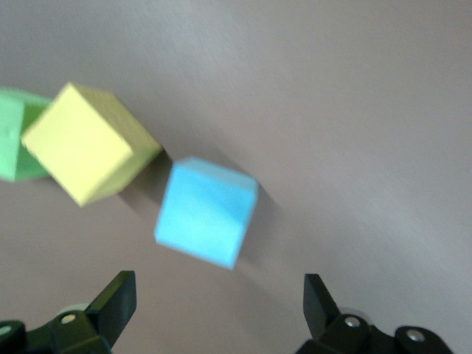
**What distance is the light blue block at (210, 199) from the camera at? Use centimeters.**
~20.3 centimeters

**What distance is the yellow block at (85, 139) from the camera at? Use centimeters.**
~20.1 centimeters

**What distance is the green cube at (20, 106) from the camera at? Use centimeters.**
~20.4 centimeters

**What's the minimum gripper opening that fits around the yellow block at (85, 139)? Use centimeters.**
~9.0 centimeters

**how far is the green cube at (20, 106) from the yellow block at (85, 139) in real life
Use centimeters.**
~5.5 centimeters

